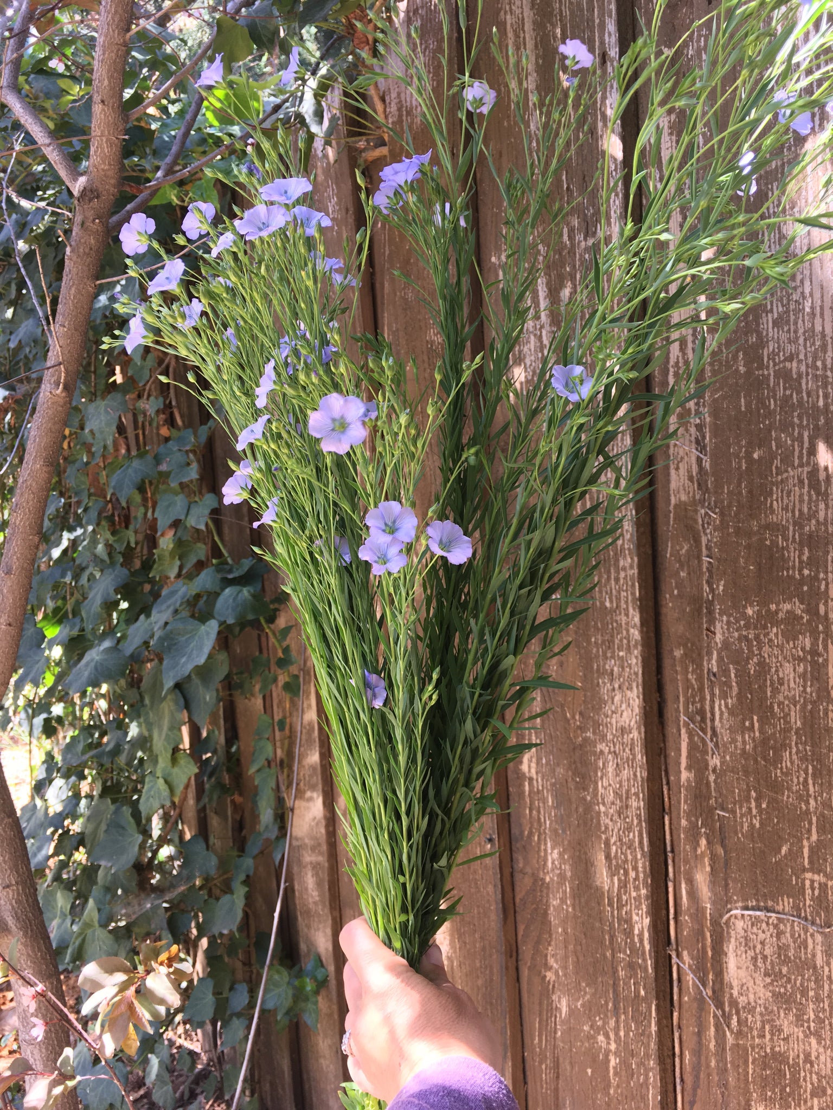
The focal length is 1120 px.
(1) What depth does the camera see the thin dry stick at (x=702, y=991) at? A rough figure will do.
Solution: 884 mm
